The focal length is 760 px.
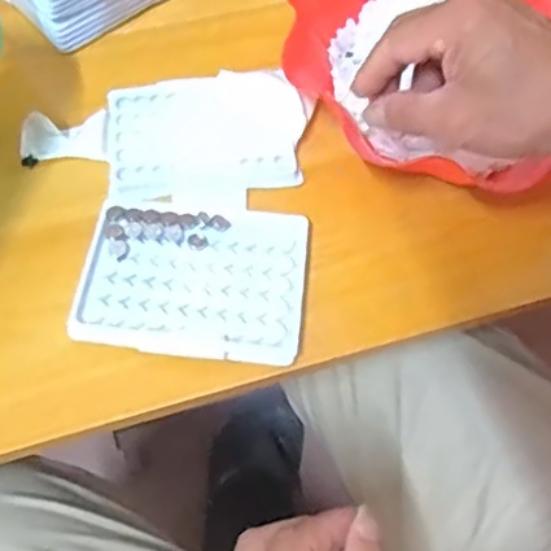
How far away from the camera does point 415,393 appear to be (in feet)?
1.746

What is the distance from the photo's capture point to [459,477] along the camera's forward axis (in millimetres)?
506

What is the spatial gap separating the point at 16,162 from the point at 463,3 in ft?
1.020

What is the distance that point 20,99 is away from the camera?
1.746 ft

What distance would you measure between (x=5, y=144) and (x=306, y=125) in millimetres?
208

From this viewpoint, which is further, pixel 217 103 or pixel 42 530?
pixel 217 103

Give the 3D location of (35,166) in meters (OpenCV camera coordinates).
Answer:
(-0.163, -0.074, 0.504)

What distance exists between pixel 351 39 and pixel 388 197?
12.5 cm

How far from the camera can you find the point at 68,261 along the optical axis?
48.2 cm

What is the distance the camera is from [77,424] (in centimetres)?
43.8

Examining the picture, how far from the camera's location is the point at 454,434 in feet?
1.688

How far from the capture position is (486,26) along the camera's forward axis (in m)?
0.343

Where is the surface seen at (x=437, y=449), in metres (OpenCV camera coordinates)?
(0.107, 0.114, 0.518)

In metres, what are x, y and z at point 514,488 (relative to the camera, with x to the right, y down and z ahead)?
(0.147, 0.130, 0.488)

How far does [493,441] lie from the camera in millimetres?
502

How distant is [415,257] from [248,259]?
0.108 metres

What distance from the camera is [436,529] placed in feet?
1.650

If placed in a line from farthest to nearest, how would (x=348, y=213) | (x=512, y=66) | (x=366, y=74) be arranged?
(x=348, y=213)
(x=366, y=74)
(x=512, y=66)

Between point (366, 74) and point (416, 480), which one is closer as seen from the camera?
point (366, 74)

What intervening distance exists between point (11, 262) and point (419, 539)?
316 mm

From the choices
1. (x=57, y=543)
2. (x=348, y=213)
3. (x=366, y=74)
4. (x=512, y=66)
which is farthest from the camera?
(x=348, y=213)

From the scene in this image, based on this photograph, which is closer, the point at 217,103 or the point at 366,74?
the point at 366,74

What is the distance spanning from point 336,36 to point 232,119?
0.314 ft
